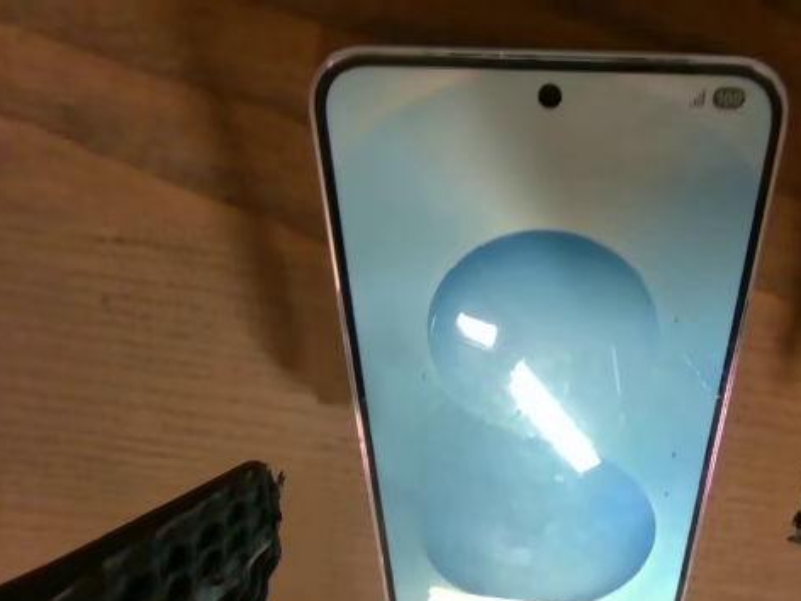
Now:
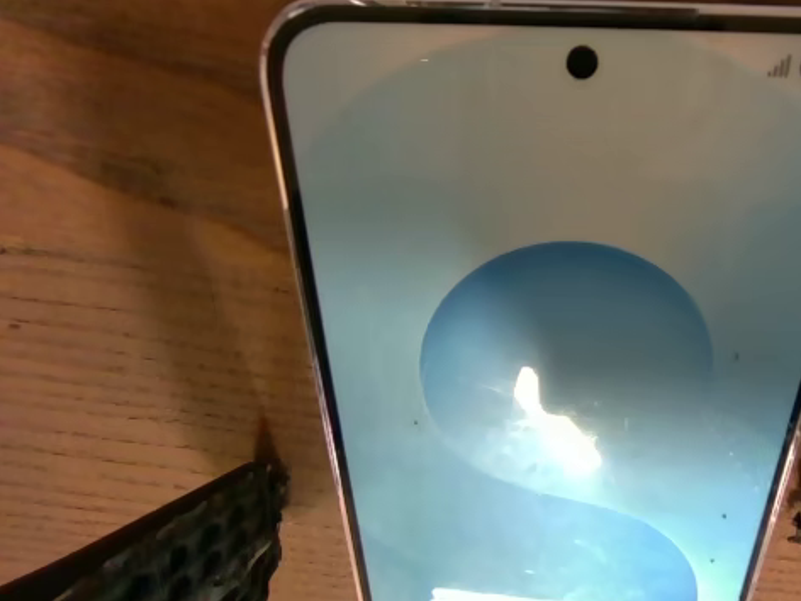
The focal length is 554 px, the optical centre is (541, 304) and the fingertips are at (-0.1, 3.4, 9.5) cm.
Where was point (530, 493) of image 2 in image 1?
[516, 436]
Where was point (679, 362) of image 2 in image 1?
[631, 328]
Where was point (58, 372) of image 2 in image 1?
[135, 338]
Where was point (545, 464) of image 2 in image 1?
[528, 410]
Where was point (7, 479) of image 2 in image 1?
[88, 430]
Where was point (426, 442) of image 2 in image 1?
[432, 393]
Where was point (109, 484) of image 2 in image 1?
[171, 433]
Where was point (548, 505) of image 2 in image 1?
[531, 446]
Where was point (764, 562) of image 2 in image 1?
[709, 500]
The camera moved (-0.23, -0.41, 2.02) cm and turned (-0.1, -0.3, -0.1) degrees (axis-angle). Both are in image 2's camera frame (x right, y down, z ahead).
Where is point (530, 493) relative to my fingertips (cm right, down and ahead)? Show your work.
Match in image 1: (516, 436)
Lens distortion: small
With the camera's turn undone = (516, 436) rotated by (0.1, 0.3, 0.1) degrees = (519, 435)
Shift in y = 435 - 493 = -58 px
Pixels from centre = 435 - 304 = 131 px
Depth = (focal length · move down - pixels from centre · move ahead) / shift = (554 · (-0.41) - 131 · 2.02) / (-58) = (-227.14 - 264.62) / (-58) = -491.76 / (-58) = 8.5 cm
Right of the camera = (x - centre x) · depth / focal length = (530 - 541) · 8.5 / 554 = -0.2 cm
Down from the camera = (y - centre y) · depth / focal length = (493 - 304) · 8.5 / 554 = 2.9 cm
From the fingertips = (right, down, depth) - fingertips = (-0.2, 2.9, 8.5) - (-0.1, 3.4, 9.5) = (-0.1, -0.5, -1.0) cm
If I closed now, would that point be between the fingertips? yes
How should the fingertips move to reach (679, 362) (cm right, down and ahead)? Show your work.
Match in image 1: (631, 328)
Lens distortion: small
With the camera's turn undone = (631, 328) rotated by (0.1, 0.3, 0.1) degrees = (634, 327)
Shift in x = 634 - 679 = -45 px
Pixels from centre = 634 - 541 = 93 px
Depth = (focal length · move right - pixels from centre · move ahead) / shift = (554 · (-0.23) - 93 · 2.02) / (-45) = (-127.42 - 187.86) / (-45) = -315.28 / (-45) = 7.0 cm
Right of the camera = (x - centre x) · depth / focal length = (679 - 541) · 7.0 / 554 = 1.7 cm
Down from the camera = (y - centre y) · depth / focal length = (362 - 304) · 7.0 / 554 = 0.7 cm
From the fingertips = (right, down, depth) - fingertips = (1.7, 0.7, 7.0) - (-0.1, 3.4, 9.5) = (1.8, -2.7, -2.5) cm
If I closed now, would that point be between the fingertips? no
